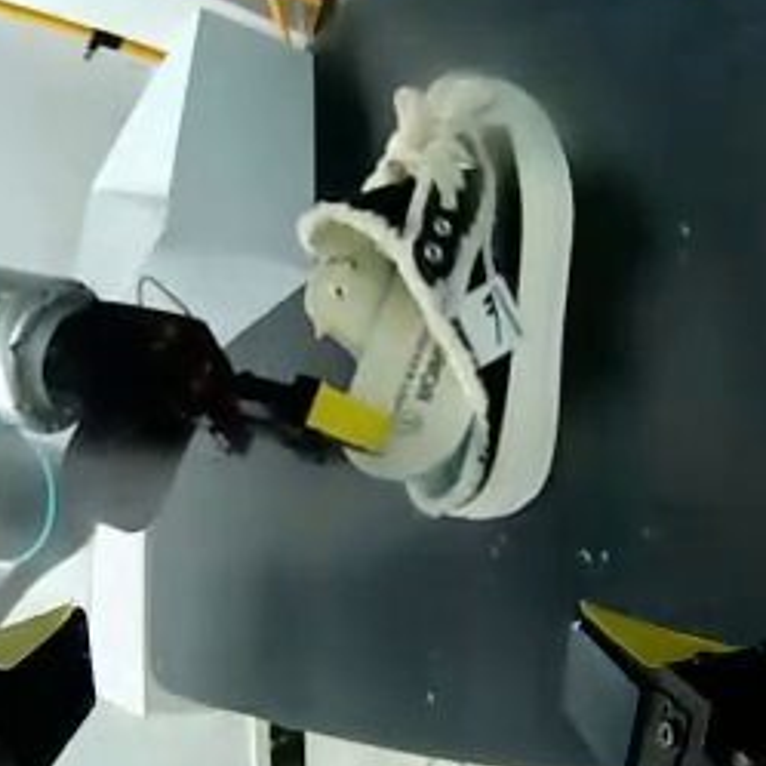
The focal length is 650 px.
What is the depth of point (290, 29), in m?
2.14
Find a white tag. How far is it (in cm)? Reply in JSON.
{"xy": [490, 321], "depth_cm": 30.3}
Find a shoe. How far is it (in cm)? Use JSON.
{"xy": [441, 269], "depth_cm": 29.7}
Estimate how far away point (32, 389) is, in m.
0.34
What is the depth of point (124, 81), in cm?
183.8
